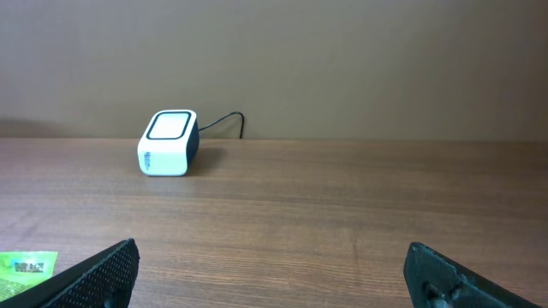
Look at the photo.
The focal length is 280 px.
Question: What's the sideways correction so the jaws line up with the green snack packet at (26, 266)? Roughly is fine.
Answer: Best guess: 0.26 m left.

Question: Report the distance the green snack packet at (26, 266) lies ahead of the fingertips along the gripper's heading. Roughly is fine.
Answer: 0.14 m forward.

